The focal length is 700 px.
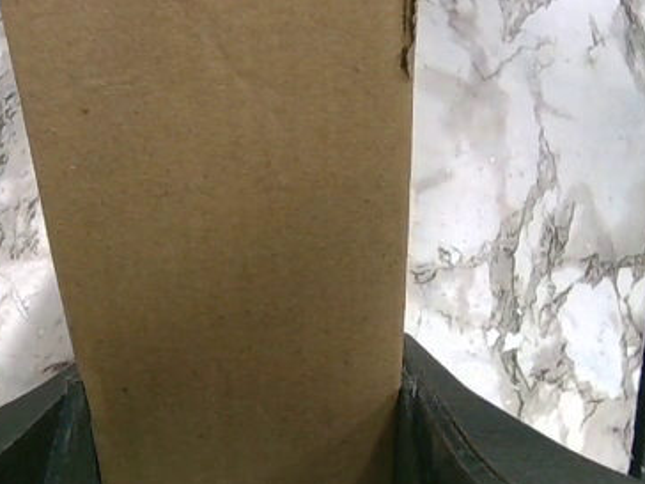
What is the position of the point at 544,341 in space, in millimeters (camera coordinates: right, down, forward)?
(100, 45, 317)

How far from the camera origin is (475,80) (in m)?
0.353

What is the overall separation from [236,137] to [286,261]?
1.9 cm

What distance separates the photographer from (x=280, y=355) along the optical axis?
10.4 centimetres

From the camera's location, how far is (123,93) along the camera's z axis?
0.085 metres

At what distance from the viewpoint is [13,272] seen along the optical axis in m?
0.231

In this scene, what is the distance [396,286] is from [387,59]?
33mm

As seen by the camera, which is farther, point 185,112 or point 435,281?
point 435,281

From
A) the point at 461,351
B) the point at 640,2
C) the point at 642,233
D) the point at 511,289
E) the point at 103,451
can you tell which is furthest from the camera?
the point at 640,2

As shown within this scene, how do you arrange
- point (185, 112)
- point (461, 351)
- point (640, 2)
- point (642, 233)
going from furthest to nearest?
point (640, 2) → point (642, 233) → point (461, 351) → point (185, 112)

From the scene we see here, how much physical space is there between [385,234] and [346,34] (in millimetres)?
28

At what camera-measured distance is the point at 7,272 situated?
230mm

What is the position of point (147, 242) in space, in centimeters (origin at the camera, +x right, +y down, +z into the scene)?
(-2.4, 0.0, 9.4)

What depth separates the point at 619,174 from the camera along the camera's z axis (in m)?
0.374

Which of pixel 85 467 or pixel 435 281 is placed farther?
pixel 435 281

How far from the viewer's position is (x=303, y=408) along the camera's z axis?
0.108 m

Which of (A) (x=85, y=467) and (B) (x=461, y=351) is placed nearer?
(A) (x=85, y=467)

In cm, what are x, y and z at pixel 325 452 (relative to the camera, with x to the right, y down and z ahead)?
(0.0, 3.4, 11.2)

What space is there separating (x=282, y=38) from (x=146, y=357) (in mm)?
50

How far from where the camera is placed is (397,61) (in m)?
0.088

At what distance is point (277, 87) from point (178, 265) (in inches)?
1.10

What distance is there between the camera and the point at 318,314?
10.1cm

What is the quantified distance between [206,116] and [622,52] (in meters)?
0.385
